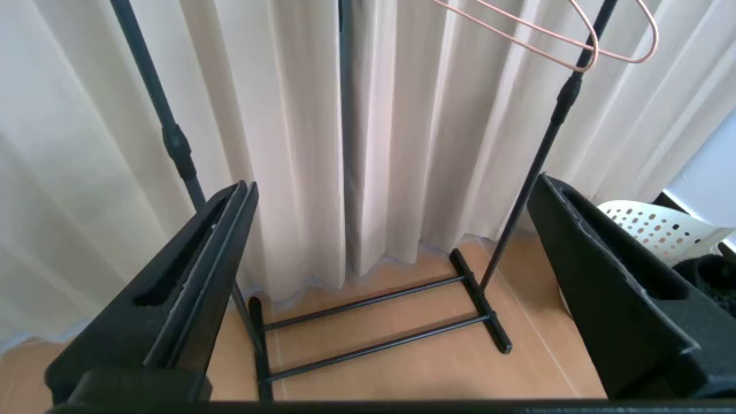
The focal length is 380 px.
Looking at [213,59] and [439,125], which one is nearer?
[213,59]

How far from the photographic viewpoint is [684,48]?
3.376 ft

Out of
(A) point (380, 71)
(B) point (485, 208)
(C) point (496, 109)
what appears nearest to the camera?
(A) point (380, 71)

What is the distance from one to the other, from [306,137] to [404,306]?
0.71 m

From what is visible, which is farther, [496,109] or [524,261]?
[524,261]

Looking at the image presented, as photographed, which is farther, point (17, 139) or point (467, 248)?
point (467, 248)

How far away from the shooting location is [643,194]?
1.60 m

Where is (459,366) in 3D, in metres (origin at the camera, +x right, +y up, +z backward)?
(0.297, -0.502, -1.172)

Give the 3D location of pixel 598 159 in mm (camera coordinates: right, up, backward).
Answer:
(830, 166, -1325)

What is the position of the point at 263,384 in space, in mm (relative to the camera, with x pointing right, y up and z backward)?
(-296, -527, -1103)

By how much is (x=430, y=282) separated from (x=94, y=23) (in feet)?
3.89

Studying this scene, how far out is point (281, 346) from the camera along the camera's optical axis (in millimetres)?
1208

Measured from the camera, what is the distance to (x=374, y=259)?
4.417ft

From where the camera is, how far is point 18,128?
0.68 meters

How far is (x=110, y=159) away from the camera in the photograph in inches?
30.95

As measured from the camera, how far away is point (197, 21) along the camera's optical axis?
64.8 centimetres

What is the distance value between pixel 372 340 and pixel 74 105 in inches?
39.28

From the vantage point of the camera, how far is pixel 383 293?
4.420ft

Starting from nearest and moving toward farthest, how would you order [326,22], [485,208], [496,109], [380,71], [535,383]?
1. [326,22]
2. [380,71]
3. [496,109]
4. [535,383]
5. [485,208]

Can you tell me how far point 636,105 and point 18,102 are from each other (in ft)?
5.07

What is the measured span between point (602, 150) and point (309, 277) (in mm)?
1110

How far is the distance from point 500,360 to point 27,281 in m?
1.38

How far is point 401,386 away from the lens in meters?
1.13
